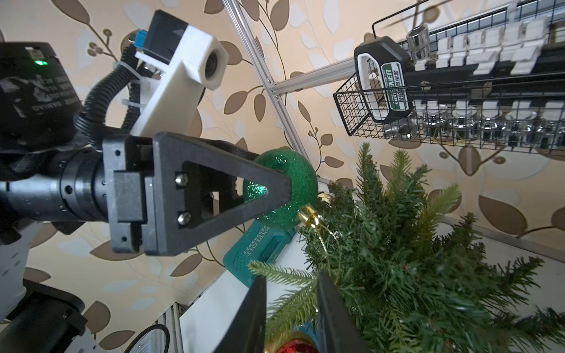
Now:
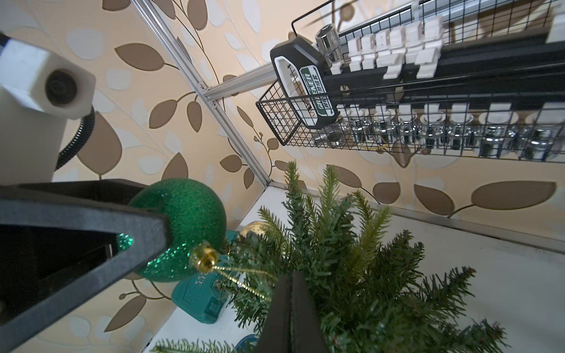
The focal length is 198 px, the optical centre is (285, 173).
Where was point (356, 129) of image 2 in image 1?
[430, 124]
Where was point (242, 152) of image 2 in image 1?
[294, 145]
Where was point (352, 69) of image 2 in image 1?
[438, 66]
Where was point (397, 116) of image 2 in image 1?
[479, 113]
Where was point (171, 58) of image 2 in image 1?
[248, 55]
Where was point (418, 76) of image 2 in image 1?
[513, 72]
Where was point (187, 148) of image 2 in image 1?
[249, 135]
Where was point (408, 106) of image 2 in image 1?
[494, 102]
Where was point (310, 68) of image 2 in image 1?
[393, 64]
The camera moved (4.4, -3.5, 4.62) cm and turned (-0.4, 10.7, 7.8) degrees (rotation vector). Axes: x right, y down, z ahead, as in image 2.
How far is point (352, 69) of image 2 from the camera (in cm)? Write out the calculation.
In image 1: (438, 66)
Lens distortion: small, but non-square pixels can throw off triangulation
Estimated depth ~ 20.8 cm
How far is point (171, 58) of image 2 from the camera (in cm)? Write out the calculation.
In image 1: (248, 55)
Lens distortion: small, but non-square pixels can throw off triangulation
Estimated depth ~ 63.9 cm
